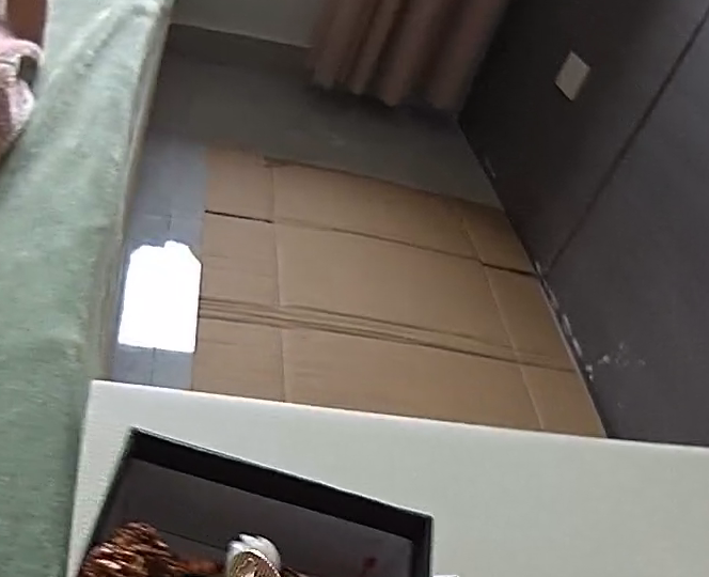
> I'd like to know the distance between the spot at (352, 462) and the spot at (634, 562). In centimeters, please.
Around 15.8 centimeters.
> I'd like to know the distance between the spot at (28, 469) and the spot at (161, 185). In centimeters, please.
Around 99.9 centimeters.
> I'd like to know the distance between the spot at (586, 63) and the spot at (525, 265). In centimeters, please.
Around 45.9 centimeters.
> please estimate depth for the spot at (394, 60)
In centimeters, please.
Around 156.0 centimeters.
> Which is the more distant of the spot at (161, 185) and the spot at (28, 469)?
The spot at (161, 185).
> From the camera's point of view, which is nearer: the spot at (634, 562) or the spot at (586, 63)?
The spot at (634, 562).
